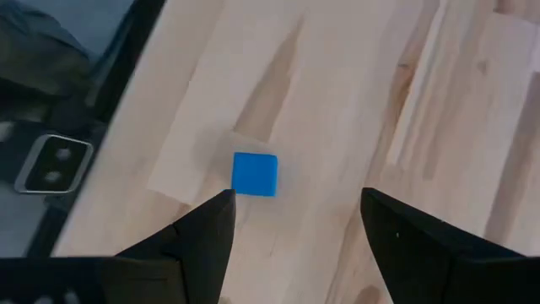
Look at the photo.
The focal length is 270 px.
The blue block at pixel x=254, y=174 sits 9.3 cm from the gripper's fingertips.
